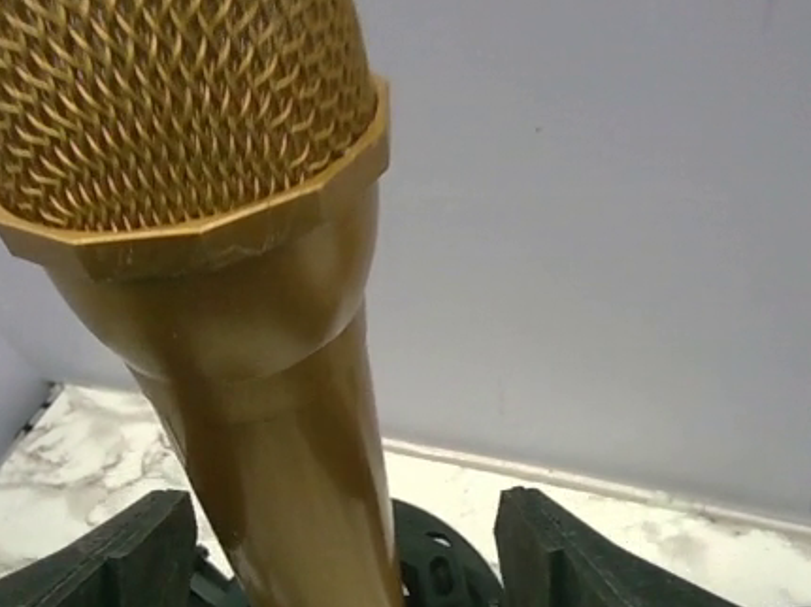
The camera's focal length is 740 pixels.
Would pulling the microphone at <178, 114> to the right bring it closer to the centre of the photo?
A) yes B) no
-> A
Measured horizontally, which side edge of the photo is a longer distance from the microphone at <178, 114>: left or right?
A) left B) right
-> B
